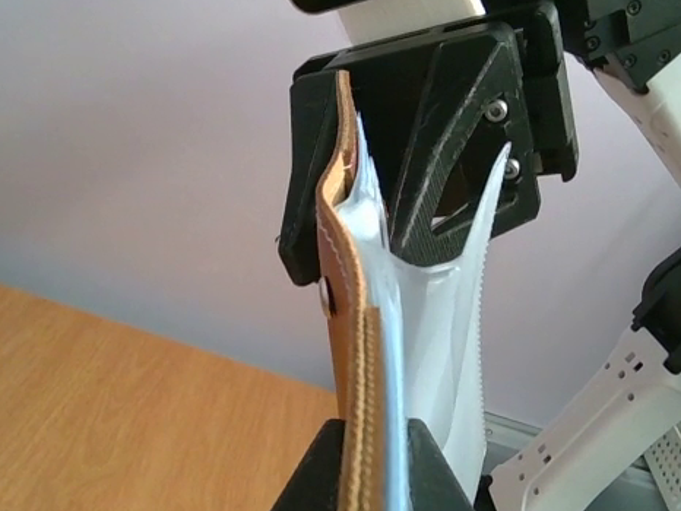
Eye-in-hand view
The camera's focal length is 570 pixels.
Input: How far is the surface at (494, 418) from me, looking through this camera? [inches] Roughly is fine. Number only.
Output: 32
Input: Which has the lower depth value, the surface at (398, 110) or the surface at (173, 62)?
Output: surface at (398, 110)
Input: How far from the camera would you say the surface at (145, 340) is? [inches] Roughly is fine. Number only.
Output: 28
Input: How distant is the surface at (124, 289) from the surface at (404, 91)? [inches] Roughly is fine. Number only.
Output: 25
